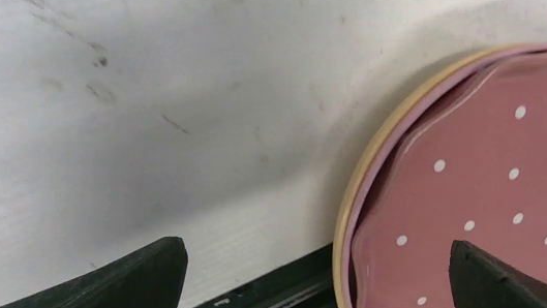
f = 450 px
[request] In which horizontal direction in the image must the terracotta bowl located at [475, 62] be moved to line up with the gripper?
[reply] left
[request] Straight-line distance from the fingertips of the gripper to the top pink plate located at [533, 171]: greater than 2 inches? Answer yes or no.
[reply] yes
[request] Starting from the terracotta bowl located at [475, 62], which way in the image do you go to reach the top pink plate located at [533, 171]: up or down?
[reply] down
